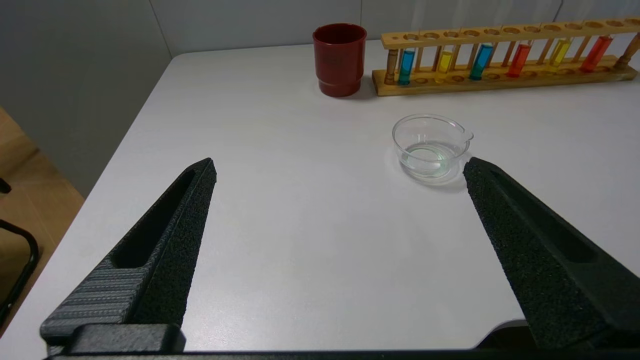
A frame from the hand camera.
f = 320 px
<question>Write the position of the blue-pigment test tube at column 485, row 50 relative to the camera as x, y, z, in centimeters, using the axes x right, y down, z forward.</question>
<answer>(25.0, -18.7, 47.3)</answer>
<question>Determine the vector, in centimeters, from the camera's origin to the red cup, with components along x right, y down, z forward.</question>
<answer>(4.2, -17.8, 46.4)</answer>
